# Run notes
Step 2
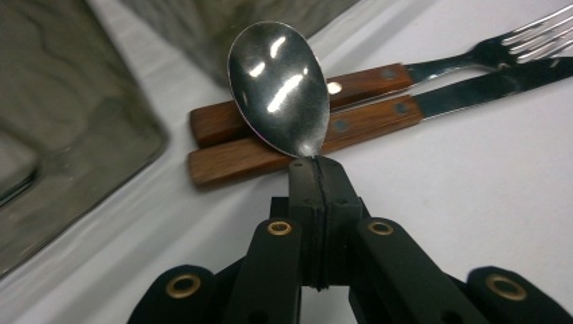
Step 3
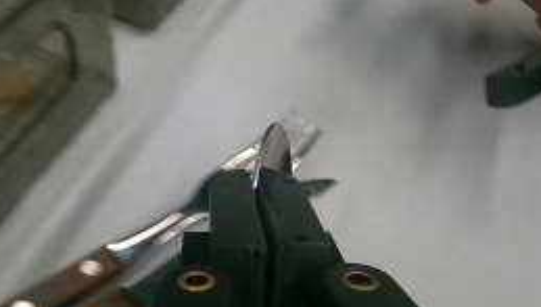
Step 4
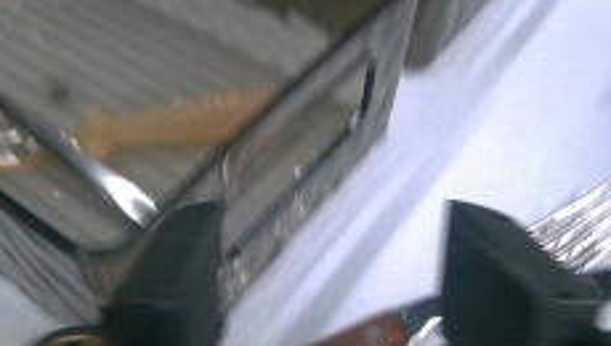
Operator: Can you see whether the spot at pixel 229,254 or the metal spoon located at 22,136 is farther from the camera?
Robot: the metal spoon located at 22,136
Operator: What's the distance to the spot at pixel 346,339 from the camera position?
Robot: about 7.1 inches
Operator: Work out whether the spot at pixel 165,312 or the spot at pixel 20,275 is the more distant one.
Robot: the spot at pixel 20,275
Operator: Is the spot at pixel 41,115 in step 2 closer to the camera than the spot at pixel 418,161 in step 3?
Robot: yes
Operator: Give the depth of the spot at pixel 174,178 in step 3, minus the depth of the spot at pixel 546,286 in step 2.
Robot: 3.8 inches
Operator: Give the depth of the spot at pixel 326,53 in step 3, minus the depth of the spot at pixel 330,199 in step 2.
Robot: 7.8 inches
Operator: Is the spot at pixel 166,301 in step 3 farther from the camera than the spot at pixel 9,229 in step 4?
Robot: no
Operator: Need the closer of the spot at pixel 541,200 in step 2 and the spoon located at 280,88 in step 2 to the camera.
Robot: the spoon located at 280,88 in step 2
